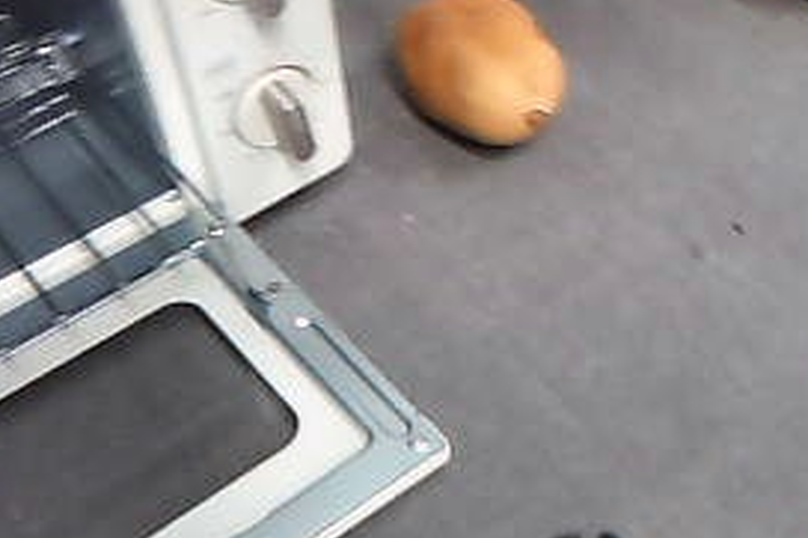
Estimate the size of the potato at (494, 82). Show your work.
Actual size ≈ 8.5 cm
Endpoints: (415, 2), (541, 129)
Size in the image = √((541 - 415)² + (129 - 2)²) = 179 px
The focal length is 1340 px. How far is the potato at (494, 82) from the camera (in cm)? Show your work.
Distance from the camera = focal length · actual size / size in the image = 1340 · 8.5 / 179 = 63.6 cm
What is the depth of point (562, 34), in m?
0.69
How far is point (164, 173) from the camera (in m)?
0.56
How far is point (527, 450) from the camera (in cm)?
53.5
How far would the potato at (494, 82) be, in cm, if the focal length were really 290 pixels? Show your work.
Distance from the camera = focal length · actual size / size in the image = 290 · 8.5 / 179 = 13.8 cm
